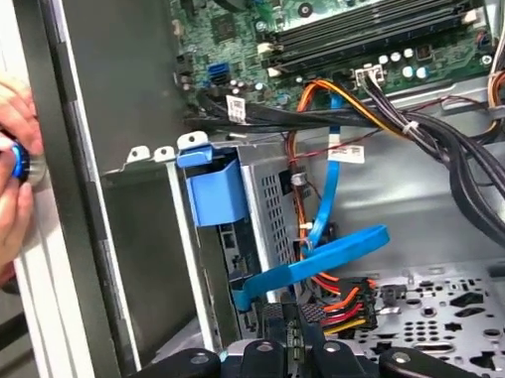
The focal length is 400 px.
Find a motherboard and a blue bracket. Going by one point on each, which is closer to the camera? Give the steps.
Motherboard: at (280, 7), depth ≈ 32.1 cm
Blue bracket: at (335, 254), depth ≈ 16.0 cm
Comparison: 16.0 < 32.1
Closer to the camera: blue bracket
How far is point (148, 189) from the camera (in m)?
0.279
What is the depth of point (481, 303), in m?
0.255
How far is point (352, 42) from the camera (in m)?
0.295
